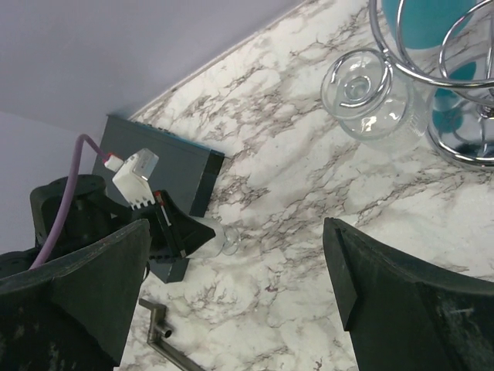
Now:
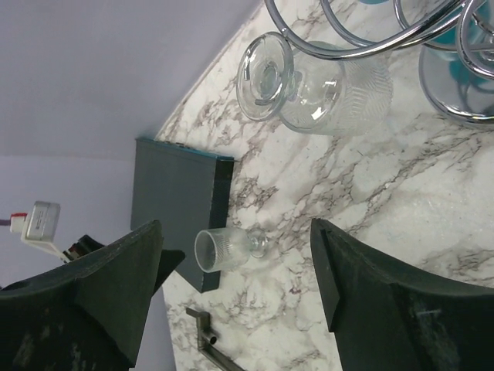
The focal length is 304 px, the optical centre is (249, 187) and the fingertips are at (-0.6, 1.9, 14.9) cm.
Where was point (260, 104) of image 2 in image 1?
[344, 106]
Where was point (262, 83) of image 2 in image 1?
[348, 89]
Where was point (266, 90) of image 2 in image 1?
[353, 96]
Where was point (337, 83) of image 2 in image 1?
[405, 106]
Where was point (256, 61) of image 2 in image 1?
[349, 69]
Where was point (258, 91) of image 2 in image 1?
[345, 95]
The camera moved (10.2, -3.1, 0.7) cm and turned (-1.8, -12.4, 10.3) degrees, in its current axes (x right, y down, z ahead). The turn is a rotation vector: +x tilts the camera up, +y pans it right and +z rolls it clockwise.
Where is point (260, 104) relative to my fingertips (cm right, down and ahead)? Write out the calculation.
In image 1: (344, 106)
Lens distortion: small
Without the rotation = (344, 106) rotated by (1.8, 12.4, -10.3) degrees = (404, 64)
Disparity in x = 404 − 260 = 144 px
Pixels from centre = 404 − 249 = 155 px
Depth = (focal length × move right − pixels from centre × move ahead) / disparity = (304 × 10.2 − 155 × 0.7) / 144 = (3100.8 − 108.5) / 144 = 2992.3 / 144 = 20.8 cm
Right of the camera = (x − centre x) × depth / focal length = (260 − 249) × 20.8 / 304 = 0.8 cm
Down from the camera = (y − centre y) × depth / focal length = (104 − 187) × 20.8 / 304 = -5.7 cm
From the fingertips = (right, down, depth) − fingertips = (0.8, -5.7, 20.8) − (-0.6, 1.9, 14.9) = (1.4, -7.6, 5.9) cm
Between the fingers? no
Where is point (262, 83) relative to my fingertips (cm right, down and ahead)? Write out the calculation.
In image 1: (348, 89)
Lens distortion: small
Without the rotation = (348, 89) rotated by (1.8, 12.4, -10.3) degrees = (406, 44)
Disparity in x = 406 − 262 = 144 px
Pixels from centre = 406 − 249 = 157 px
Depth = (focal length × move right − pixels from centre × move ahead) / disparity = (304 × 10.2 − 157 × 0.7) / 144 = (3100.8 − 109.9) / 144 = 2990.9 / 144 = 20.8 cm
Right of the camera = (x − centre x) × depth / focal length = (262 − 249) × 20.8 / 304 = 0.9 cm
Down from the camera = (y − centre y) × depth / focal length = (83 − 187) × 20.8 / 304 = -7.1 cm
From the fingertips = (right, down, depth) − fingertips = (0.9, -7.1, 20.8) − (-0.6, 1.9, 14.9) = (1.5, -9.0, 5.9) cm
Between the fingers? no
